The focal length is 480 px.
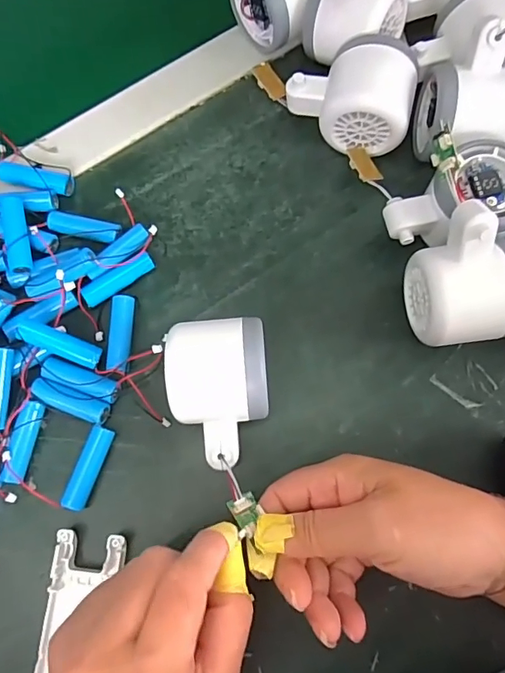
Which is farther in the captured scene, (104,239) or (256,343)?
(104,239)

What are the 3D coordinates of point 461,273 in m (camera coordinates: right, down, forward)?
(0.113, -0.034, 0.259)

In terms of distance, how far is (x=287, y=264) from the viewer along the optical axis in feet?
1.081

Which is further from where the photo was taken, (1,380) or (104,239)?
(104,239)

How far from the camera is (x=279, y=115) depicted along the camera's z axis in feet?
1.174

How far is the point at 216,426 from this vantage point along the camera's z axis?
10.83 inches

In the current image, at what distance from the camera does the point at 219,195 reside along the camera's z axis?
0.343 m

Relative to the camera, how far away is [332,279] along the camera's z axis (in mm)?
327

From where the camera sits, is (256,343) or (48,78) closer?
(256,343)

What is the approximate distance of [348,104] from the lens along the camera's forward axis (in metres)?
0.306

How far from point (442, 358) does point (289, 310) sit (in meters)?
0.103

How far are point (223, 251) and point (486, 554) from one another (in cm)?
23.3

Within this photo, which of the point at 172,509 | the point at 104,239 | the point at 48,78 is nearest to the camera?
the point at 172,509

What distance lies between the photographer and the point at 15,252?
0.307 metres

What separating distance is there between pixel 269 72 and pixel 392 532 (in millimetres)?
323

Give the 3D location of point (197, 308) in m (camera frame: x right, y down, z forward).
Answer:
(-0.037, -0.019, 0.323)

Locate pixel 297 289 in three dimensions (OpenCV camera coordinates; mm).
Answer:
(31, -32, 325)

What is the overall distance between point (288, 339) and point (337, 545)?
0.135m

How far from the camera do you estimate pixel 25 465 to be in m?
0.290

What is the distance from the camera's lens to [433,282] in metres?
0.266

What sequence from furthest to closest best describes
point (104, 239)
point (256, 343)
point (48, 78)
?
point (48, 78) > point (104, 239) > point (256, 343)

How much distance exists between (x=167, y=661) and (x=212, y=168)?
0.974 ft

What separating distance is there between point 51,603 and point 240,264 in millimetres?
234
